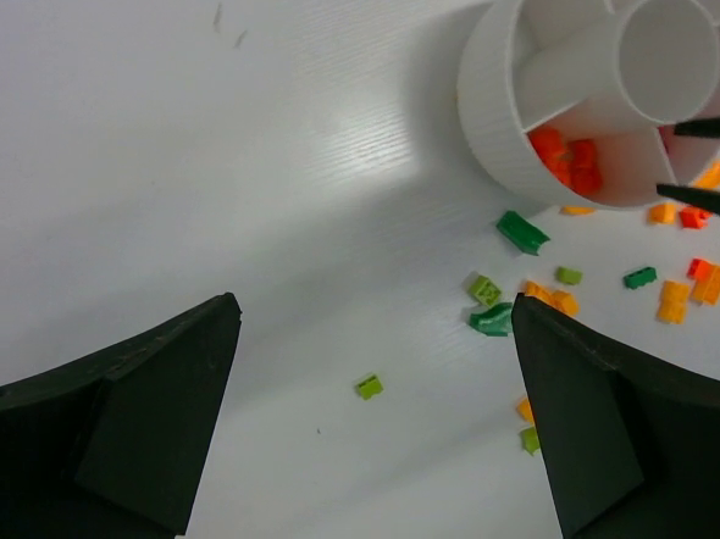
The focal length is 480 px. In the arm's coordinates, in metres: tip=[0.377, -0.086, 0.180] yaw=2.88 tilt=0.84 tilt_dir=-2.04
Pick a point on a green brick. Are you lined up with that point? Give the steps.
Green brick: at (486, 294)
Going straight down, the gripper lands at: (325, 260)
Gap right in the picture: about 0.112 m
Gap up in the picture: about -0.027 m
Picture right, in the arm's axes = (cos(yaw), sin(yaw)) = (cos(2.88), sin(2.88)) = (-0.966, 0.259)
Picture up, in the arm's axes = (-sin(yaw), cos(yaw)) = (-0.259, -0.966)
Move = gap right * picture right + gap up * picture up = 0.112 * (-0.966, 0.259) + (-0.027) * (-0.259, -0.966) = (-0.101, 0.055) m
New position = tip + move = (0.377, -0.086) + (-0.101, 0.055) = (0.276, -0.031) m
Distance to move = sqrt((-0.101)^2 + 0.055^2) = 0.115 m
Lined up (within 0.02 m)? 0.115 >= 0.02, so no
